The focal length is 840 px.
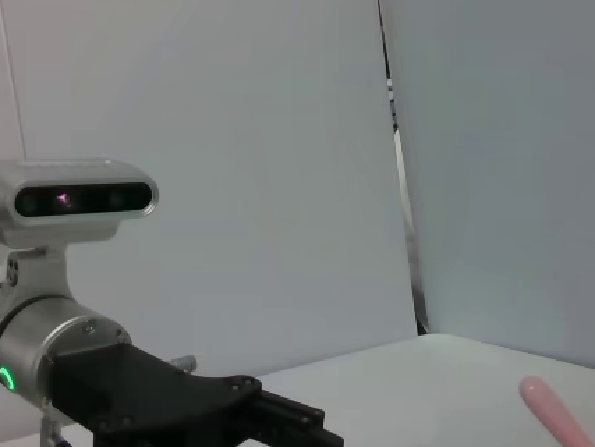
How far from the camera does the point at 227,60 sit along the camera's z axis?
924 millimetres

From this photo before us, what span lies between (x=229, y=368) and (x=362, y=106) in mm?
337

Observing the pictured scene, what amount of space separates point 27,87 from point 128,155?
0.117 metres

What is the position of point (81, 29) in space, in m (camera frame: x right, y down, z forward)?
(-0.218, -0.196, 0.868)

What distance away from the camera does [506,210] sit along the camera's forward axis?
0.861 m

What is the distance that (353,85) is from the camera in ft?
3.228

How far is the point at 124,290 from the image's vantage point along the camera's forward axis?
0.887 meters

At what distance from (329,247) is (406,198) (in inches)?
4.86

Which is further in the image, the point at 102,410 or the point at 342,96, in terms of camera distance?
the point at 342,96

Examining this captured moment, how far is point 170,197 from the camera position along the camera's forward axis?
903 mm

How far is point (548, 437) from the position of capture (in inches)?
24.78

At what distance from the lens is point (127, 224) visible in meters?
0.886

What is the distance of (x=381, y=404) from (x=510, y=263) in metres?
0.215

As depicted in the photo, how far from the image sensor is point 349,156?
3.222 ft

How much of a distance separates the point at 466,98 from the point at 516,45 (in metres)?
0.100

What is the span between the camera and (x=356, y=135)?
98.5 cm

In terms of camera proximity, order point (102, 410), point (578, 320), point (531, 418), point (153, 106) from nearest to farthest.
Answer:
point (102, 410)
point (531, 418)
point (578, 320)
point (153, 106)

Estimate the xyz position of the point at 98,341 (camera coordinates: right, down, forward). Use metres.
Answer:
(-0.095, 0.057, 0.416)

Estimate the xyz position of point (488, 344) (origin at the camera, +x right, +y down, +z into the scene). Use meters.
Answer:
(0.211, 0.134, 0.927)

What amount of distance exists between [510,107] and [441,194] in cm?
16.8

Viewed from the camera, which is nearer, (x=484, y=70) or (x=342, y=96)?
(x=484, y=70)

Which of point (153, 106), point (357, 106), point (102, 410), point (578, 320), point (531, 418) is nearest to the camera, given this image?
point (102, 410)

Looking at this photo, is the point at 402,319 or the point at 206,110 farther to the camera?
the point at 402,319
